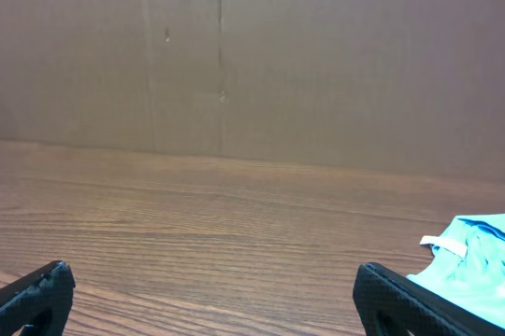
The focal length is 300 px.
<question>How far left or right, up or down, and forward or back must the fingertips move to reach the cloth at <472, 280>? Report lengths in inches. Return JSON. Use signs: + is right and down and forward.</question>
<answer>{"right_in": 11.1, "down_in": 7.0, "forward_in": 7.0}</answer>
